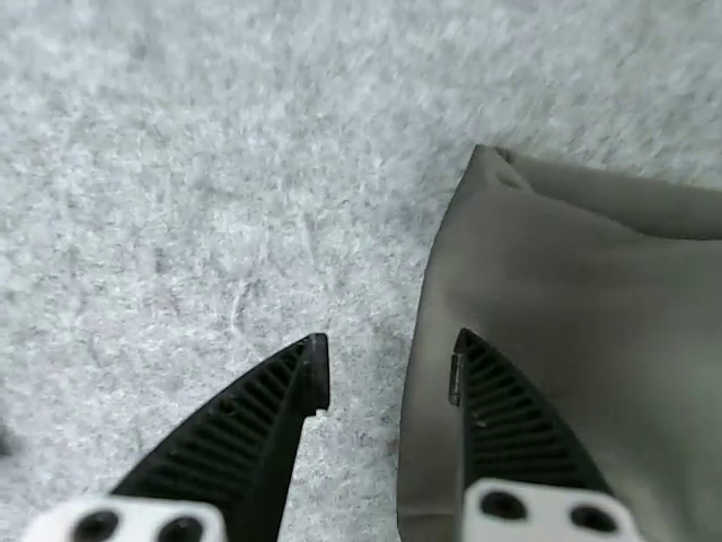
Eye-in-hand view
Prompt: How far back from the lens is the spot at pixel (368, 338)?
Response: 17 cm.

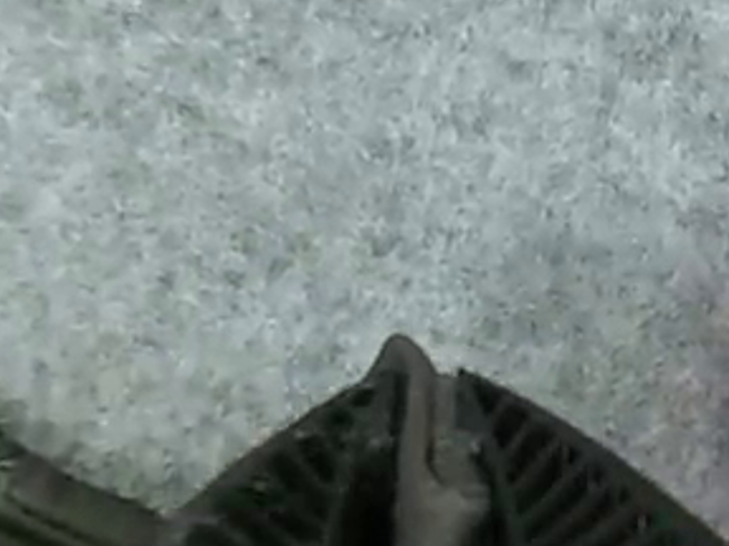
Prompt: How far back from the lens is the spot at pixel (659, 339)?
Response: 16 cm.

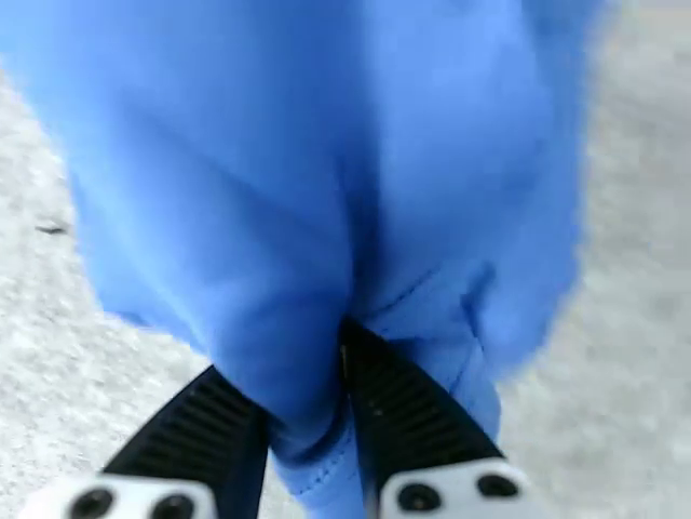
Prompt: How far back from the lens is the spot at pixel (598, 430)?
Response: 21 cm.

